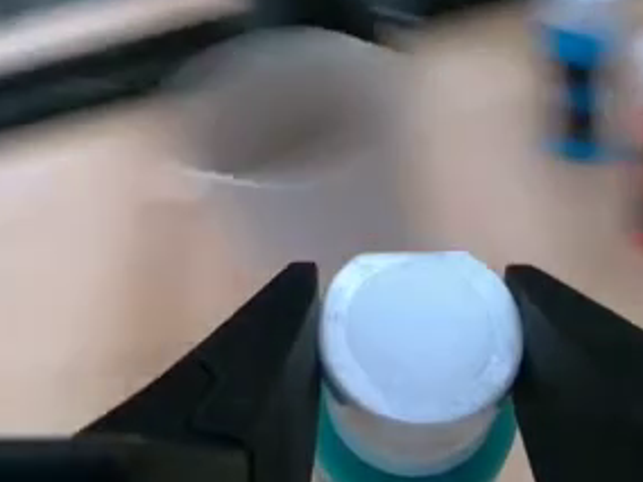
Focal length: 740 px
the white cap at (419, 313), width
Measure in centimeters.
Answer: Roughly 2.4cm.
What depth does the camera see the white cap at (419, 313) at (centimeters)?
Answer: Roughly 9.3cm.
